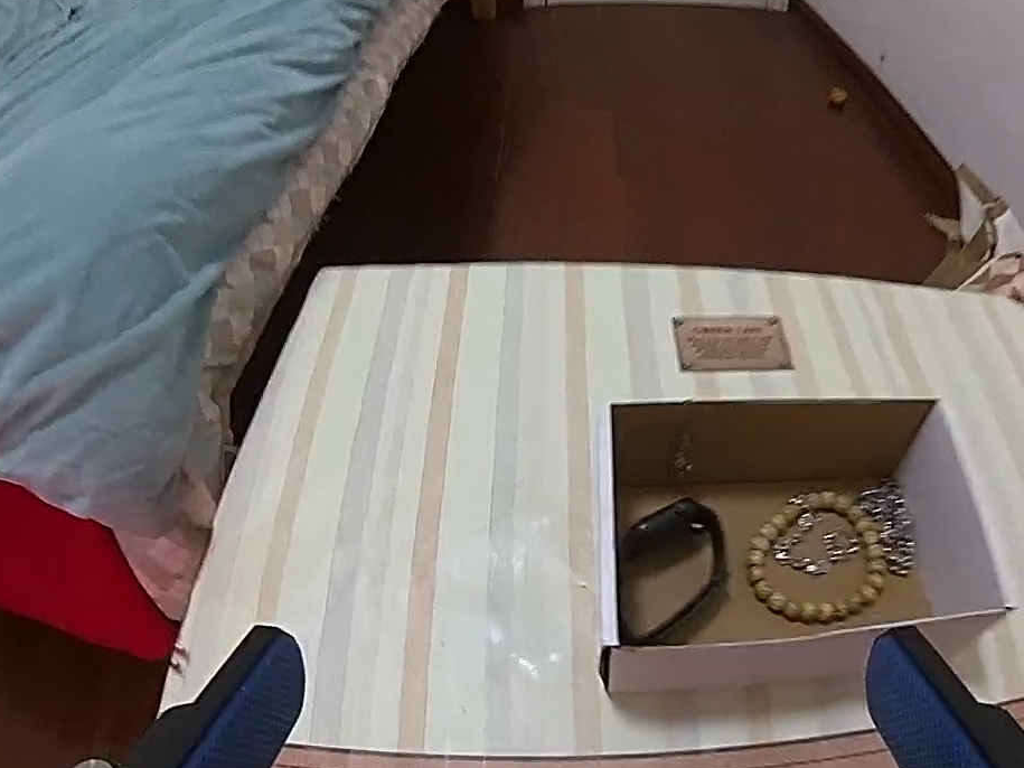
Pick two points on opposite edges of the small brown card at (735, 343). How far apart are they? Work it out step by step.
Real span ≈ 7.5 cm
Edge pixels: (676, 344), (787, 343)
Span in the image = √((787 − 676)² + (344 − 343)²) = 111 px
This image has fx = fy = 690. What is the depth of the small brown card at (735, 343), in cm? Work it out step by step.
Distance from the camera = focal length × real span / span in the image = 690 × 7.5 / 111 = 46.6 cm
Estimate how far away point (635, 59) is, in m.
1.74
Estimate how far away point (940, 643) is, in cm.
27.5
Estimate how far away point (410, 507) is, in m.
0.37
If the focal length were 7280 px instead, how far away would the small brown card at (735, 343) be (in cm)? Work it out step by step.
Distance from the camera = focal length × real span / span in the image = 7280 × 7.5 / 111 = 491.9 cm
